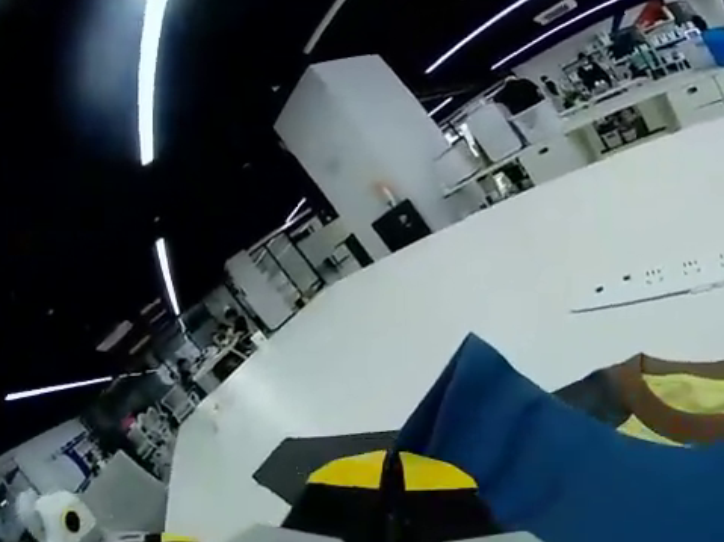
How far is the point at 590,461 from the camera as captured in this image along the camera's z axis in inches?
4.52

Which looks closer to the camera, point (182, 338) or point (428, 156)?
point (428, 156)

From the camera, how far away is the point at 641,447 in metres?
0.098

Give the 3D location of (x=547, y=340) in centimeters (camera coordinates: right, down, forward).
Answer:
(17.2, 6.2, 25.5)

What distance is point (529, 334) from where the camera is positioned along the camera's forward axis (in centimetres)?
28.2

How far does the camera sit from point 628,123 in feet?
9.152

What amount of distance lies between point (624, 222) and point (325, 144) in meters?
2.895

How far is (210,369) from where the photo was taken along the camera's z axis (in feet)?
14.763

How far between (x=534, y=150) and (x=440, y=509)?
2.175 meters

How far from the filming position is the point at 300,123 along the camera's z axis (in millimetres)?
2923

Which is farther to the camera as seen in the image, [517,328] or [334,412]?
[334,412]

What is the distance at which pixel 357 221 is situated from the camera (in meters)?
3.140

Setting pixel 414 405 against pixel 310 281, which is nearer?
pixel 414 405

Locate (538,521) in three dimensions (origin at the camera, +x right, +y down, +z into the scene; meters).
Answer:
(0.091, 0.129, 0.108)

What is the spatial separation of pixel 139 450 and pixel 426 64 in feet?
24.545

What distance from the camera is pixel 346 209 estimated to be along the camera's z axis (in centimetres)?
316.2

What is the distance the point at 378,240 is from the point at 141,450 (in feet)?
16.154

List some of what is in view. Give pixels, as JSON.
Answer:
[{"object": "white power strip", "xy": [696, 269]}]
